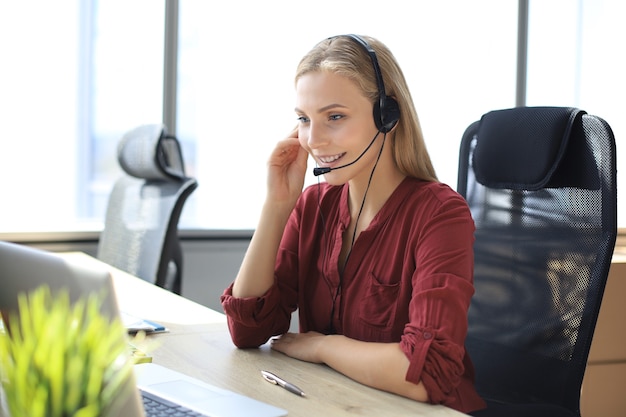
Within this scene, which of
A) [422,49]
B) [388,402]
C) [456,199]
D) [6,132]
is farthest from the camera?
[422,49]

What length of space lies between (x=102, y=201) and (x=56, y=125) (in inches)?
14.0

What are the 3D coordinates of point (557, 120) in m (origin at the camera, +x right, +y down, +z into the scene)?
(0.49, -0.18, 1.60)

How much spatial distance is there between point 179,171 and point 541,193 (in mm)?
1440

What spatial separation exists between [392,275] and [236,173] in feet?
7.04

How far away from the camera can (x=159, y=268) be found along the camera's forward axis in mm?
2367

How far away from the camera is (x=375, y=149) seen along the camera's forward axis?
1.57 m

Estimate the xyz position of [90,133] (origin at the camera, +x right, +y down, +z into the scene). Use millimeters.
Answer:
(-909, -306, 3270)

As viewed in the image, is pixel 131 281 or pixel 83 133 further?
pixel 83 133

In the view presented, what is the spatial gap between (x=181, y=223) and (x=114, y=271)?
1.02 m

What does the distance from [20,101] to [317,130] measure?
1.98m

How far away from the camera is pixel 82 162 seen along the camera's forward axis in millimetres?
3262

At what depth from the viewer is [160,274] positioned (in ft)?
7.77

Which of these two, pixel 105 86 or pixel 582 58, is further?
pixel 582 58

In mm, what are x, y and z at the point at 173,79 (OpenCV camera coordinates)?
(-593, -549, 3406)

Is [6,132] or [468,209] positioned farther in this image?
[6,132]

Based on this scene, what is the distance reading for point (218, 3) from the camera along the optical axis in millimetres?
3486

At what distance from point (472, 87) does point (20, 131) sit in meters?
2.21

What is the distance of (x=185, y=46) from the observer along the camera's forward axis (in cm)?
345

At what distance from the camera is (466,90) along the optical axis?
13.4 ft

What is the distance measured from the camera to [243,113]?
356 cm

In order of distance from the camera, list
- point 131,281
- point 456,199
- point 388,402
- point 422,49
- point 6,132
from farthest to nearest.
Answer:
point 422,49 → point 6,132 → point 131,281 → point 456,199 → point 388,402

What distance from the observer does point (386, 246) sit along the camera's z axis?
5.03 feet
